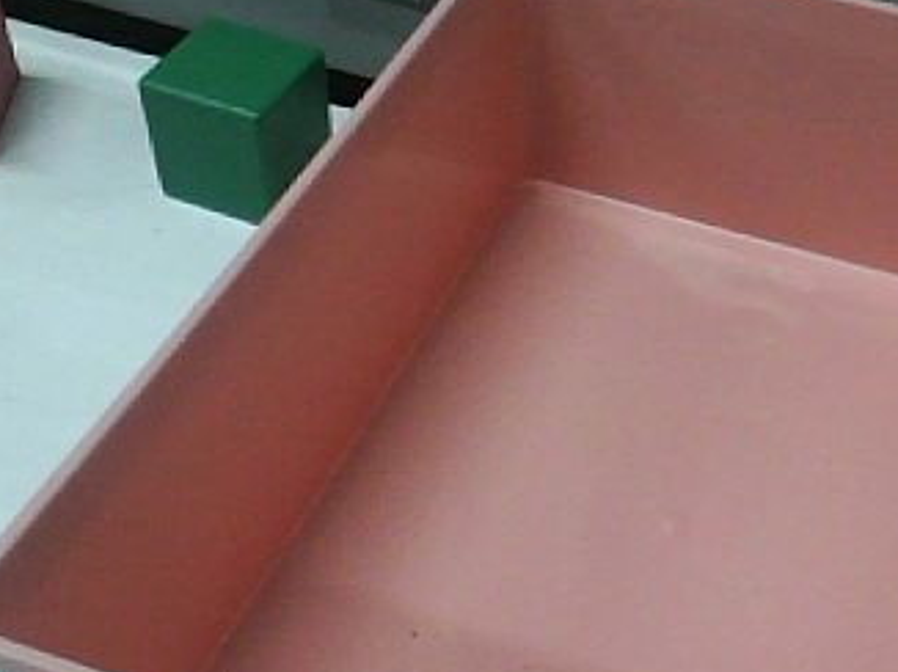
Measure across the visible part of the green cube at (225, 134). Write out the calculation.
Real span ≈ 6.6 cm
Endpoints: (204, 204), (257, 30)
Apparent span = sqrt((257 - 204)^2 + (204 - 30)^2) = 182 px
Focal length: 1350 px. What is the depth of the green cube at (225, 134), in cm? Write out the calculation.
Distance from the camera = focal length * real span / apparent span = 1350 * 6.6 / 182 = 49.0 cm
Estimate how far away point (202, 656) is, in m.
0.383
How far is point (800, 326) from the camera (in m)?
0.494
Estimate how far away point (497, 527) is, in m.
0.424
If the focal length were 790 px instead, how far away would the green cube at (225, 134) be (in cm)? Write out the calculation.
Distance from the camera = focal length * real span / apparent span = 790 * 6.6 / 182 = 28.6 cm
